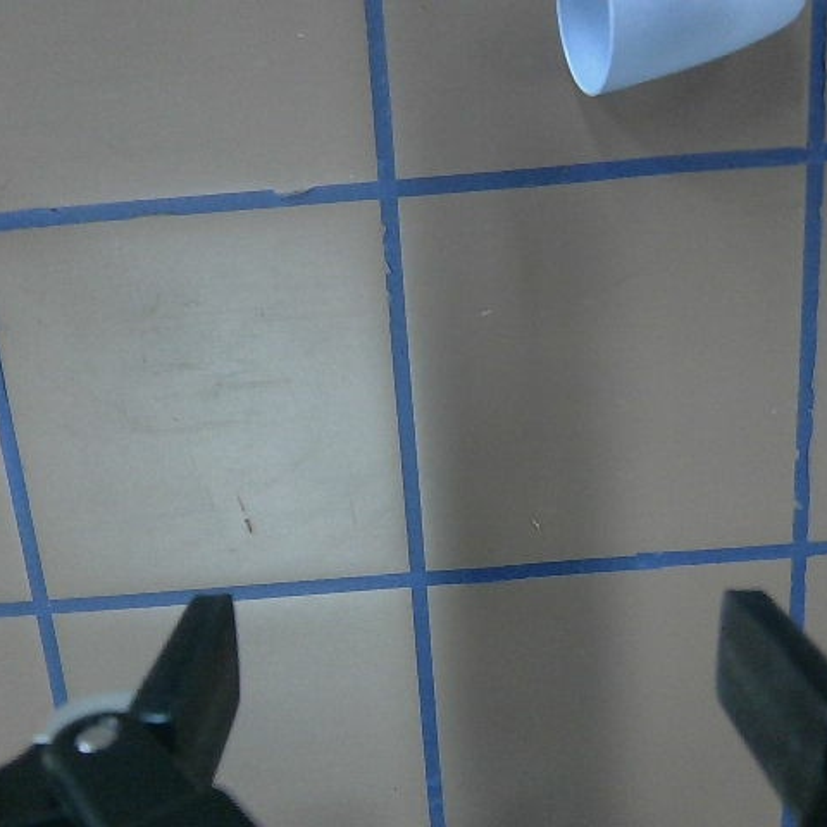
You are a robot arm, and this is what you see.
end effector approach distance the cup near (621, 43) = 240 mm.
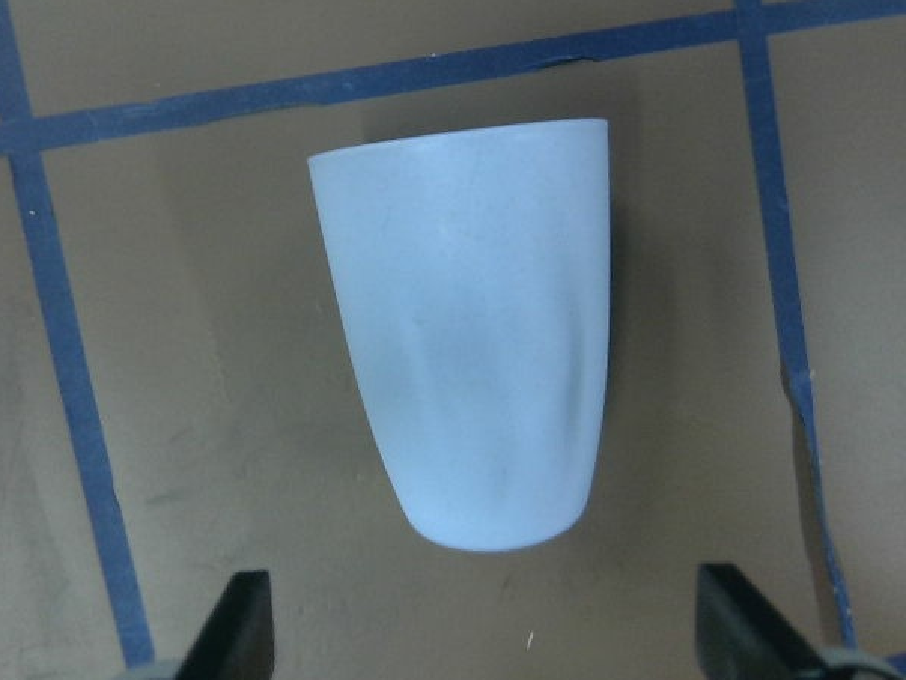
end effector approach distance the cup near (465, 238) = 7 mm.
